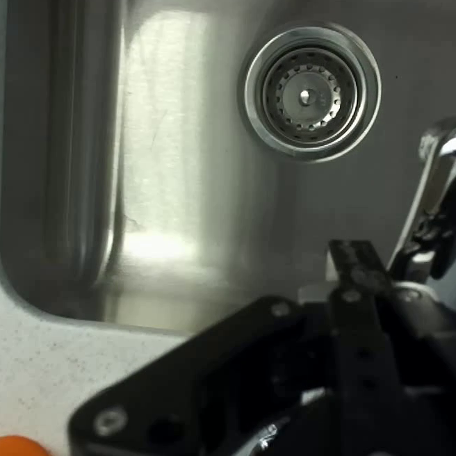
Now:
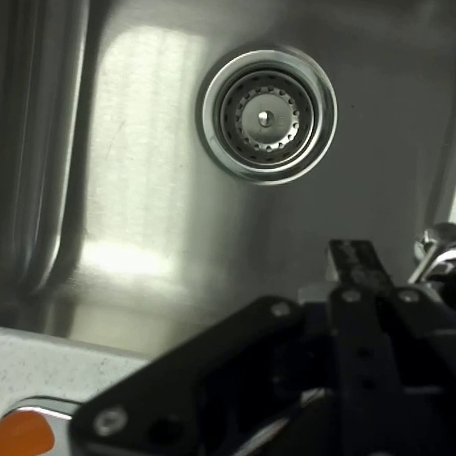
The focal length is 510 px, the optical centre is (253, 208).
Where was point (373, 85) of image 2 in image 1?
[416, 55]
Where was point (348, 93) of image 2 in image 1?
[391, 64]
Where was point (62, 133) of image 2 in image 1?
[106, 126]
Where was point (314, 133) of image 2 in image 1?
[358, 108]
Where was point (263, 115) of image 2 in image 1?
[304, 93]
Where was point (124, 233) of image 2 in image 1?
[174, 222]
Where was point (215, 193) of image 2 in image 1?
[260, 175]
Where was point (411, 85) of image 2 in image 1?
[454, 51]
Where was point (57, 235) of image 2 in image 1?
[109, 229]
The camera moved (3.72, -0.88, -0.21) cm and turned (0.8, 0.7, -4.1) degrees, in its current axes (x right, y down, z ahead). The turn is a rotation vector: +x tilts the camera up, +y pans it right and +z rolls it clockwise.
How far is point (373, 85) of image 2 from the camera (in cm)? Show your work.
Same point in image 1: (416, 55)
Lens distortion: small
Without the rotation = (416, 55) rotated by (-0.8, -0.7, 4.1) degrees = (419, 75)
Parallax in x = 419 - 373 = 46 px
Pixels from centre = 419 - 253 = 166 px
Depth = (focal length × move right - pixels from centre × move ahead) / parallax = (510 × 3.72 - 166 × (-0.21)) / 46 = (1897.2 - (-34.86)) / 46 = 1932.06 / 46 = 42.0 cm
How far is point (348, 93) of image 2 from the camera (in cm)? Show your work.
Same point in image 1: (391, 64)
Lens distortion: small
Without the rotation = (391, 64) rotated by (-0.8, -0.7, 4.1) degrees = (393, 82)
Parallax in x = 393 - 348 = 45 px
Pixels from centre = 393 - 253 = 140 px
Depth = (focal length × move right - pixels from centre × move ahead) / parallax = (510 × 3.72 - 140 × (-0.21)) / 45 = (1897.2 - (-29.4)) / 45 = 1926.6 / 45 = 42.8 cm
